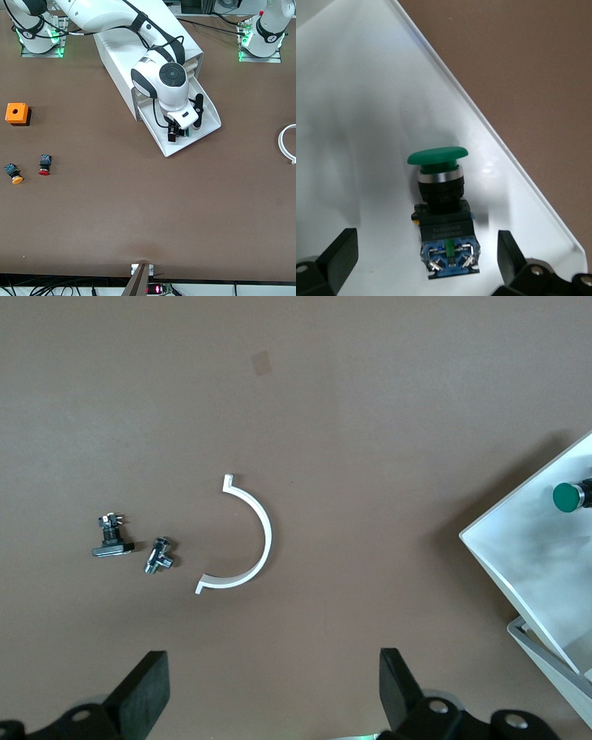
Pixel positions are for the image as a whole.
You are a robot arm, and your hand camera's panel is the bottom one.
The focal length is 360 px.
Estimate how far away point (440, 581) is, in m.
0.575
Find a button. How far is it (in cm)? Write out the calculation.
Position in the image: (566, 496)
Edges: (570, 482), (575, 509)
Apparent size = sqrt((575 - 570)**2 + (509 - 482)**2) = 27 px
Real size ~ 3.4 cm
Distance = focal length * real size / apparent size = 360 * 3.4 / 27 = 45.3 cm
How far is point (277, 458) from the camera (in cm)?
54.1
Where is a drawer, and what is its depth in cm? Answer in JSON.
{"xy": [528, 541], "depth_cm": 51.6}
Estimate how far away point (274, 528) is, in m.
0.563
